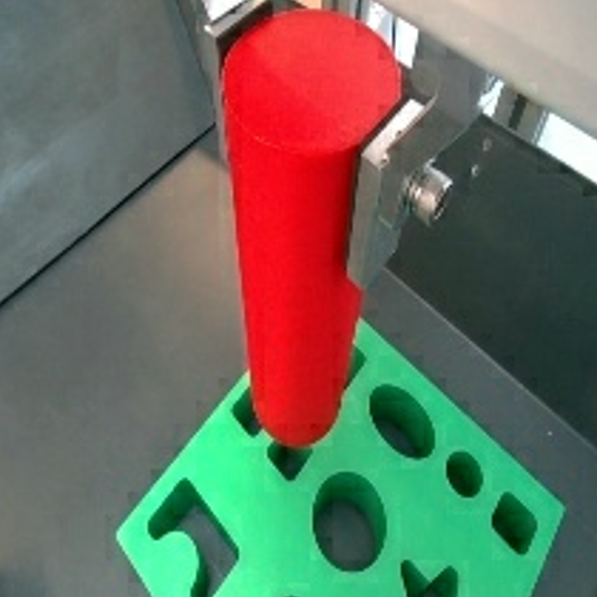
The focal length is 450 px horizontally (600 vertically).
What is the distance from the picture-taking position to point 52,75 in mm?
475

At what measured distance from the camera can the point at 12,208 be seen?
453mm

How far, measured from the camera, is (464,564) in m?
0.307

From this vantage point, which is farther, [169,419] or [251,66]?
[169,419]

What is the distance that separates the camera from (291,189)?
115 mm

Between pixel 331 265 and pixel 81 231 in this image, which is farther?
pixel 81 231

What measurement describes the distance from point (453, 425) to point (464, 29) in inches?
12.33

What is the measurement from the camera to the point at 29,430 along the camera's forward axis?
15.40 inches

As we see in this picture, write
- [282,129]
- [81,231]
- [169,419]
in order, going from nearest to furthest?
[282,129]
[169,419]
[81,231]

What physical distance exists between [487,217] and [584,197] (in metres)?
0.070

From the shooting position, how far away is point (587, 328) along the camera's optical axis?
0.355 metres

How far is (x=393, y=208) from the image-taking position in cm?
11.6

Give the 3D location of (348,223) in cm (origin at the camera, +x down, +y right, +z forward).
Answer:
(-1.6, 1.4, 12.8)

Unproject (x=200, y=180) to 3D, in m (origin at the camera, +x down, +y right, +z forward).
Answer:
(-0.108, -0.119, 0.532)

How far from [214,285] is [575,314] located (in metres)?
0.325

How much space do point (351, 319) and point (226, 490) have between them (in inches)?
7.88

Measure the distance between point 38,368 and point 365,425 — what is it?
0.313 meters

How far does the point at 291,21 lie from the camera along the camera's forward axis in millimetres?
129

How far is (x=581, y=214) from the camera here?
32.1 centimetres

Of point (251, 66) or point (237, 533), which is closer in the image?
point (251, 66)

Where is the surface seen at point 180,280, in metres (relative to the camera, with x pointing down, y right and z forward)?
(-0.015, -0.125, 0.466)

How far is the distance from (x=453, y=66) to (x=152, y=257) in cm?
43.2

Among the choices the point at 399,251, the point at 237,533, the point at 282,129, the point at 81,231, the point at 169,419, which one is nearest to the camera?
the point at 282,129
